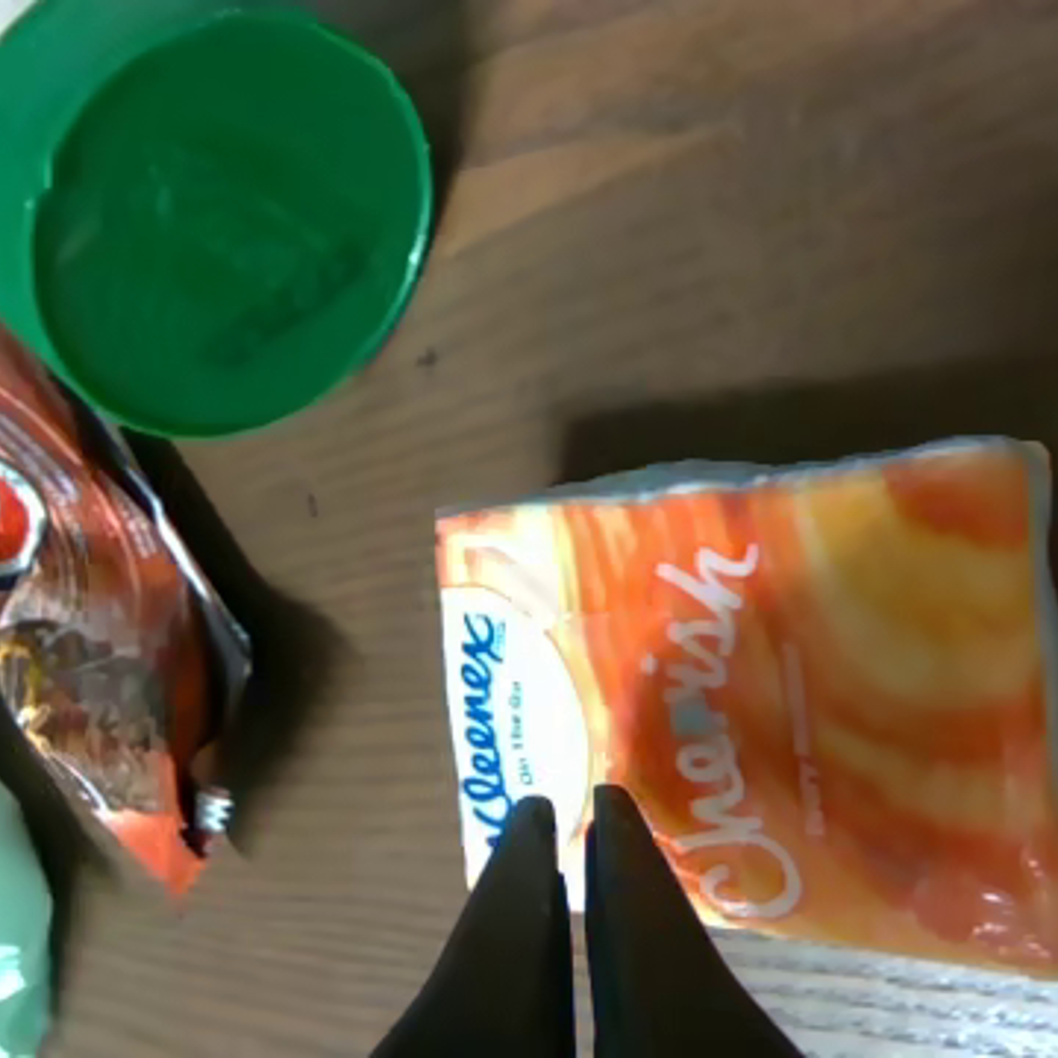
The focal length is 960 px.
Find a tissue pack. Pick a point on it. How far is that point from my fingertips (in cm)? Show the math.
Where the fingertips would meet: pixel (548, 875), depth ≈ 9.5 cm
Tissue pack: pixel (797, 706), depth ≈ 9.9 cm
Ahead = object depth - fingertip depth = 9.9 - 9.5 = 0.4 cm
Right of the fingertips ≈ 2.6 cm
Down from the fingertips ≈ -1.6 cm
Distance = √(ahead² + right² + down²) = √(0.4² + 2.6² + (-1.6)²) = 3.1 cm
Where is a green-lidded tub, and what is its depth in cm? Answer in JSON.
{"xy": [192, 204], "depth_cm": 12.9}
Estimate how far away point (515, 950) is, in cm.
6.4
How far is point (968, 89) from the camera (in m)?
0.12
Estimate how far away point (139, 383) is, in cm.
13.8
